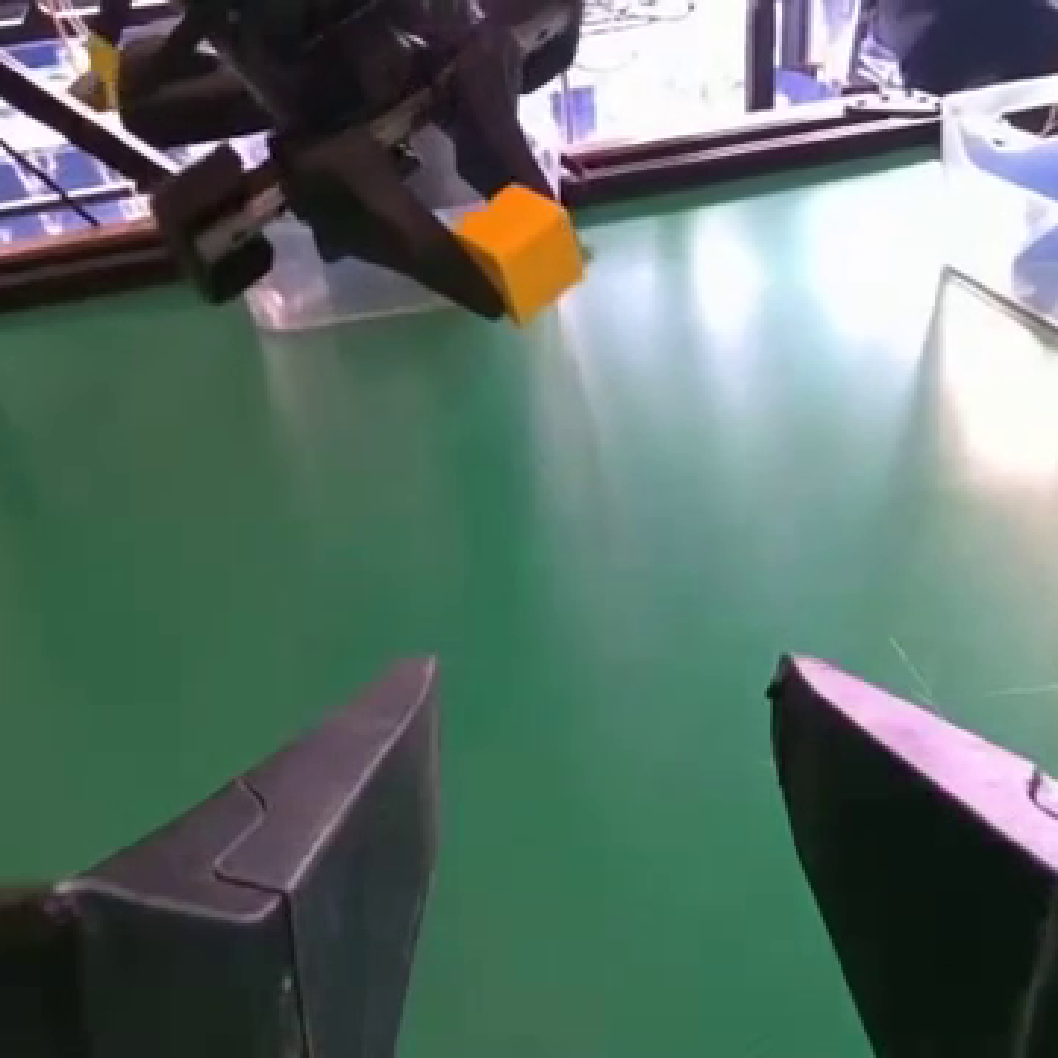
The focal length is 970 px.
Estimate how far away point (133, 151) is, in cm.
60.5
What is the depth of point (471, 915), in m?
0.233
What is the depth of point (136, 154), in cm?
60.6
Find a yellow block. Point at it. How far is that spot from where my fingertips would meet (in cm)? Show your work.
Where the fingertips would meet: at (626, 698), depth: about 10.9 cm
Yellow block: at (515, 233), depth: about 30.9 cm
Ahead = object depth - fingertip depth = 30.9 - 10.9 = 20.0 cm
Right of the fingertips: about -1.6 cm
Down from the fingertips: about -11.5 cm
Total distance = sqrt(ahead^2 + right^2 + down^2) = sqrt(20.0^2 + (-1.6)^2 + (-11.5)^2) = 23.1 cm
